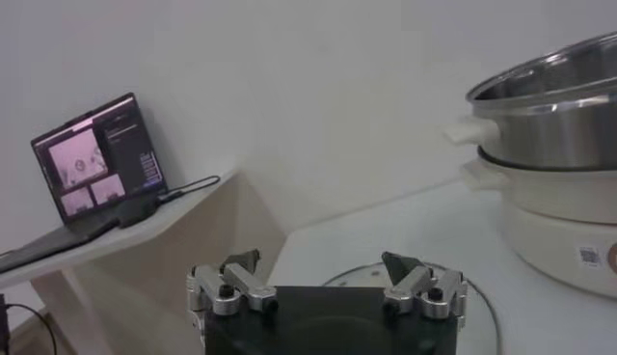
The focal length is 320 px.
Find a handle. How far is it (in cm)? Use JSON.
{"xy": [472, 131], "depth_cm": 35.0}
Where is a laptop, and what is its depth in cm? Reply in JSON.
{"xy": [94, 154], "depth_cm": 84.4}
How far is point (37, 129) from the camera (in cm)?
88.5
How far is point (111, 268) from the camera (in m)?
0.971
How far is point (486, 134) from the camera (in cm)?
34.2
